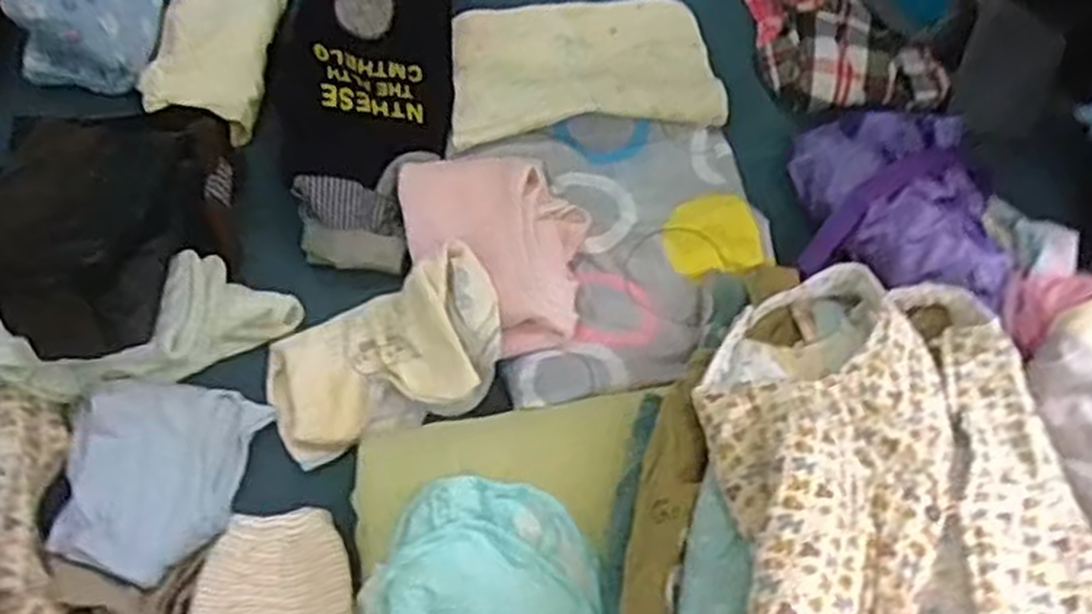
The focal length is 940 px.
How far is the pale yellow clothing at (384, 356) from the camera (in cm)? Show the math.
Edges: (277, 429), (498, 305)
True span ≈ 23.7 cm
Span in the image = sqrt((498 - 277)^2 + (429 - 305)^2) = 253 px
Distance = focal length * true span / span in the image = 940 * 23.7 / 253 = 88.1 cm
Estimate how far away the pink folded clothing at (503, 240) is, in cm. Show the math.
Edges: (407, 163), (572, 336)
True span ≈ 22.9 cm
Span in the image = sqrt((572 - 407)^2 + (336 - 163)^2) = 239 px
Distance = focal length * true span / span in the image = 940 * 22.9 / 239 = 90.1 cm
